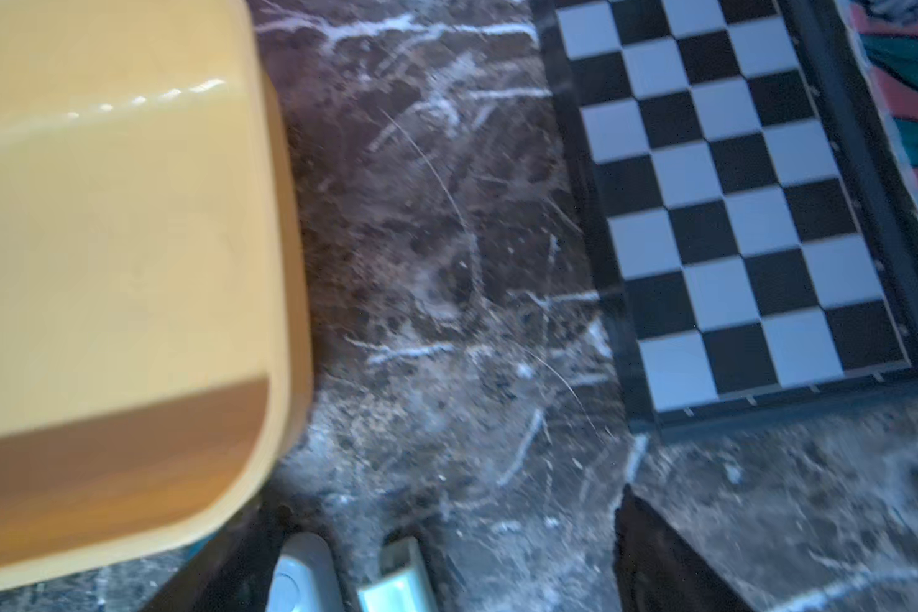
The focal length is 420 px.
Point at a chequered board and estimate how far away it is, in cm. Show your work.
Position in the image: (754, 281)
Opposite edges: (599, 198), (829, 138)
Size in the image = sqrt((829 - 599)^2 + (198 - 138)^2) = 238 px
Physical size ≈ 11.4 cm
Depth = focal length * physical size / size in the image = 420 * 11.4 / 238 = 20.1 cm
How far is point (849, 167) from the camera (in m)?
0.198
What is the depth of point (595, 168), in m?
0.206
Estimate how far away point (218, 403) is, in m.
0.227
